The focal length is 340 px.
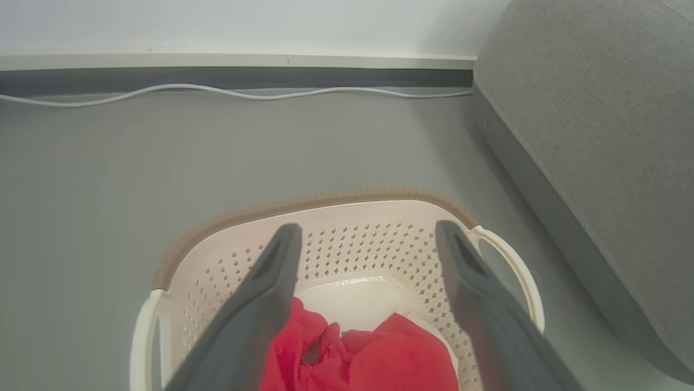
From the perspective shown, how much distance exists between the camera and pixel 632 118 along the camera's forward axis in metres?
0.334

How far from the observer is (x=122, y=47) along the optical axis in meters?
0.537

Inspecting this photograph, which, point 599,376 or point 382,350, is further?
point 599,376

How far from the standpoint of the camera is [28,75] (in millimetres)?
518

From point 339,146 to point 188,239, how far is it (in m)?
0.352

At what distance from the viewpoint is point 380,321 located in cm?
40.9

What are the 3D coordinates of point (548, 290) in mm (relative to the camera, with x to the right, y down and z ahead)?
(306, 144, 476)

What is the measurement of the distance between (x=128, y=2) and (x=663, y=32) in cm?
66.5

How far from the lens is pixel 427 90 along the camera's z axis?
73.1 centimetres

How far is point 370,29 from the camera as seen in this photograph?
0.613 metres

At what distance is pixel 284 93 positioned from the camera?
64.3 centimetres

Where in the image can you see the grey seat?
(657, 171)

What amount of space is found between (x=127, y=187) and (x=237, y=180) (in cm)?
14.4

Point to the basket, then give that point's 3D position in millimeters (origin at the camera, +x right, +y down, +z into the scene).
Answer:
[347, 209], at (2, 14, 338)

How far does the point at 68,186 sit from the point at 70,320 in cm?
19.0

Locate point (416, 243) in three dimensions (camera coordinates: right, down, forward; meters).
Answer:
(0.084, 0.057, 0.395)

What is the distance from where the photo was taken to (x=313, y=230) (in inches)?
13.69

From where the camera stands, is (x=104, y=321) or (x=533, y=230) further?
(x=533, y=230)

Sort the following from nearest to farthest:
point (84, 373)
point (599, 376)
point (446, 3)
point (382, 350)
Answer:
point (382, 350), point (84, 373), point (599, 376), point (446, 3)

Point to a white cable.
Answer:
(223, 91)
